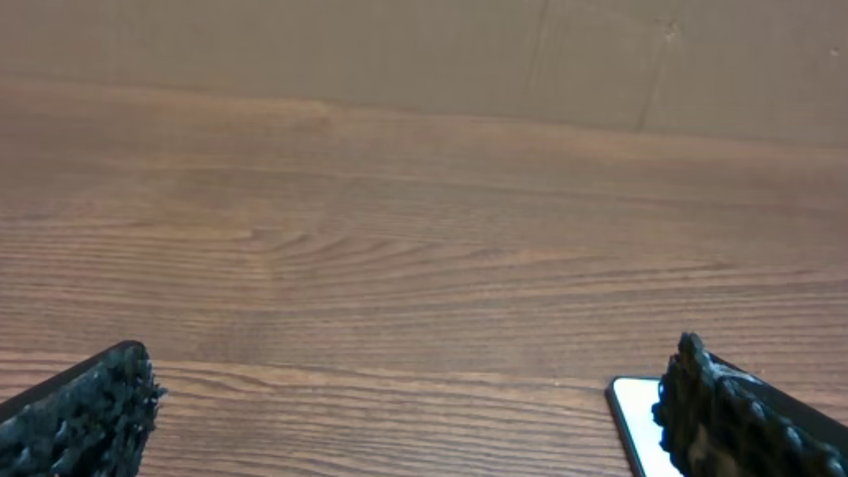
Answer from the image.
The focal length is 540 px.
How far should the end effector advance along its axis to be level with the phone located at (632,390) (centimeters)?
14.7 centimeters
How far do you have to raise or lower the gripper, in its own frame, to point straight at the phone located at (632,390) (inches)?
6.4 inches down
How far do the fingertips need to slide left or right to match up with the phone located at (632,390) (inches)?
4.8 inches to the right
